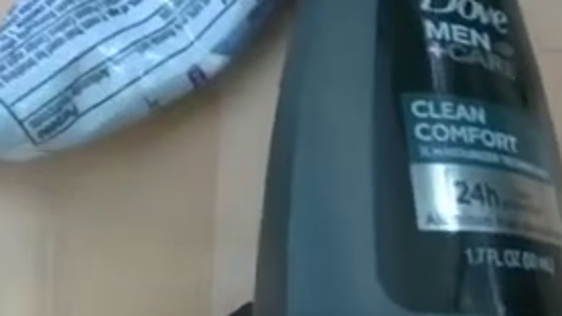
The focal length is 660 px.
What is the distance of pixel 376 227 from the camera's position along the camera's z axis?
0.075m

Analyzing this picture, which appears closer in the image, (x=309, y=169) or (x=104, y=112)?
(x=309, y=169)

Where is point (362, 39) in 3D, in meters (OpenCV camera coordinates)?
(0.011, -0.015, 0.087)

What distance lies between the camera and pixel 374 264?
0.074 m

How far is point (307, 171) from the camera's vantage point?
8.2 centimetres

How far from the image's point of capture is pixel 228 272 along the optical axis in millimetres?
119

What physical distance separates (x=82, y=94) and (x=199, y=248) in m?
0.033

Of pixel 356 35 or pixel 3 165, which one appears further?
pixel 3 165

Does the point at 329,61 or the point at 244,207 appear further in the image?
the point at 244,207

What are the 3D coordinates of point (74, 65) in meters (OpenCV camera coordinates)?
(-0.032, -0.014, 0.110)

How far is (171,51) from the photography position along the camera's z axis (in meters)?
0.111

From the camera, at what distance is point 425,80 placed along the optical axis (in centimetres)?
8.3

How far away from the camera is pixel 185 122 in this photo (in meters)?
0.124

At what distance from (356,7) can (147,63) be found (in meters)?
0.038

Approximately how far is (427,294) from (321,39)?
3.8cm

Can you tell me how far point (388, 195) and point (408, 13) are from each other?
2.7 cm

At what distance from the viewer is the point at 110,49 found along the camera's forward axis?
111 mm
